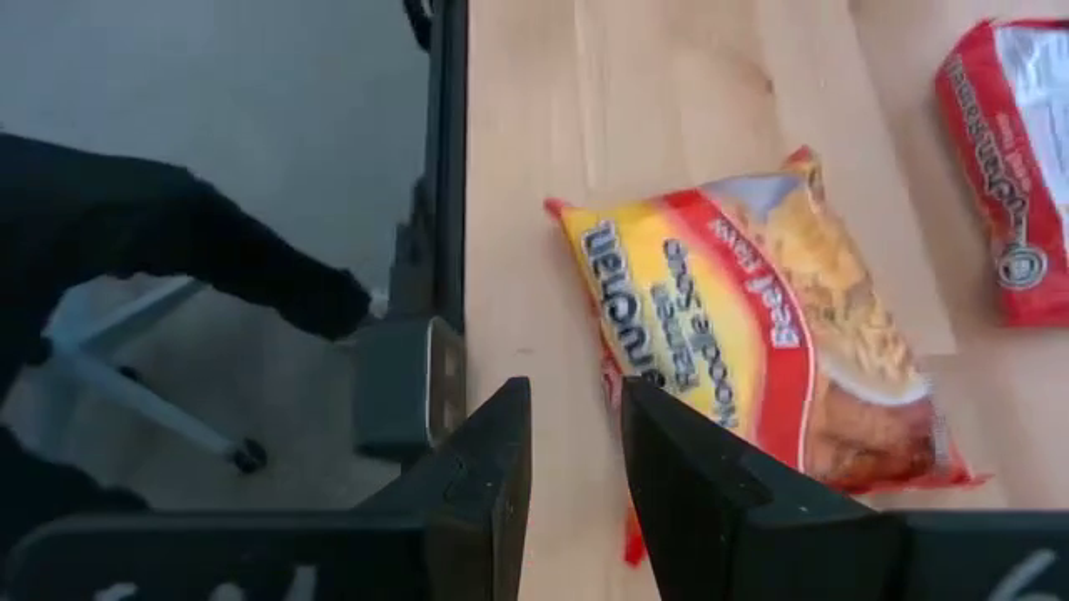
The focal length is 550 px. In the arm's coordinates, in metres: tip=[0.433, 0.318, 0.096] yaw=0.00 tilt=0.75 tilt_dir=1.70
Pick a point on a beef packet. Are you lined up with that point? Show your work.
Beef packet: pixel (769, 318)
Where the gripper would land, going straight down: (592, 455)
Error right in the image ≈ 0.061 m
Error up in the image ≈ 0.040 m
Image right, in the arm's axes = (cos(yaw), sin(yaw)) = (cos(0.00), sin(0.00)) = (1.000, 0.000)
Image up, in the arm's axes = (-sin(yaw), cos(yaw)) = (0.000, 1.000)
Move = error right × image right + error up × image up = 0.061 × (1.000, 0.000) + 0.040 × (0.000, 1.000) = (0.061, 0.040) m
Target = tip + move = (0.433, 0.318) + (0.061, 0.040) = (0.494, 0.358) m
Distance to move = √(0.061² + 0.040²) = 0.073 m
Lined up (within 0.02 m)? 0.073 ≥ 0.02, so no
